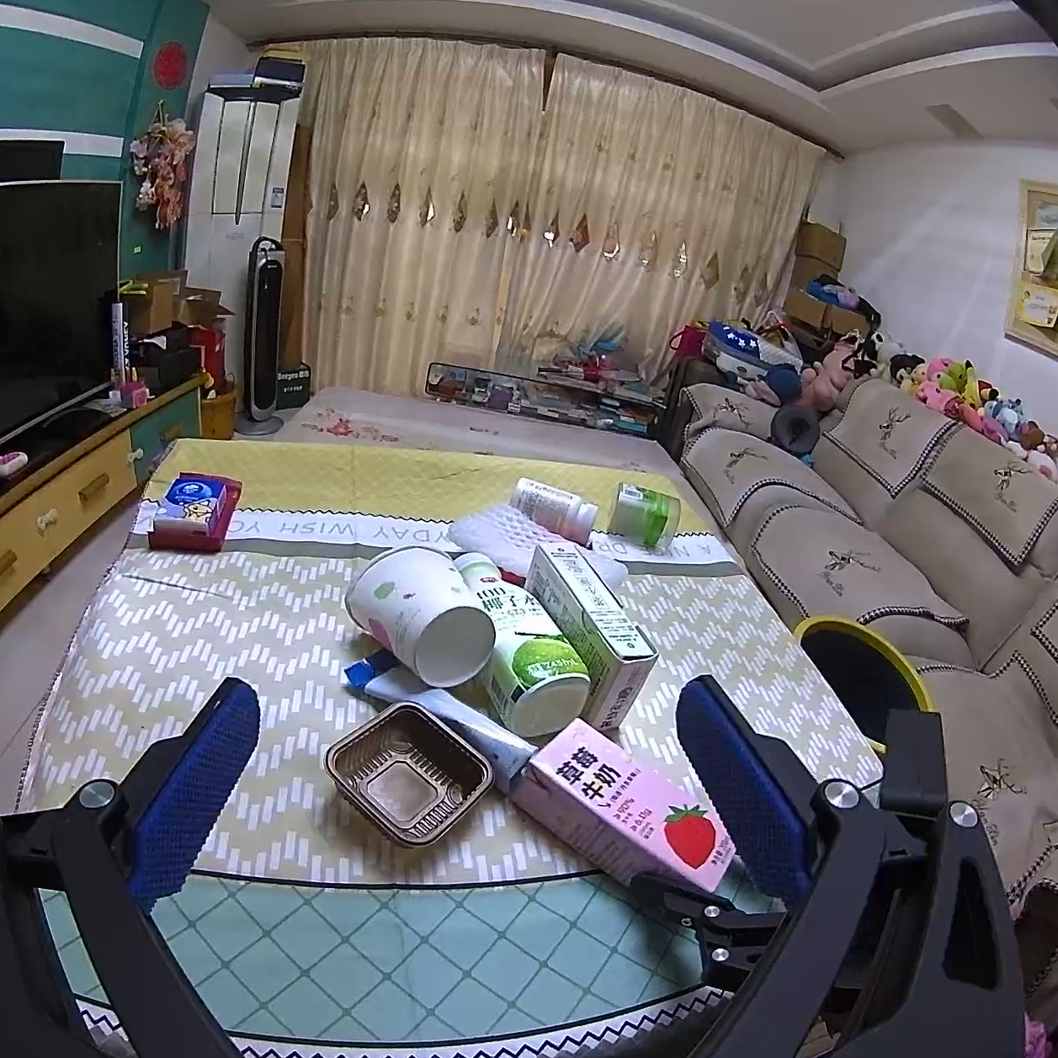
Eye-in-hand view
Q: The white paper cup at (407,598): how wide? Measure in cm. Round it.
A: 6 centimeters.
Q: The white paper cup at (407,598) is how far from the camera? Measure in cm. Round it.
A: 30 centimeters.
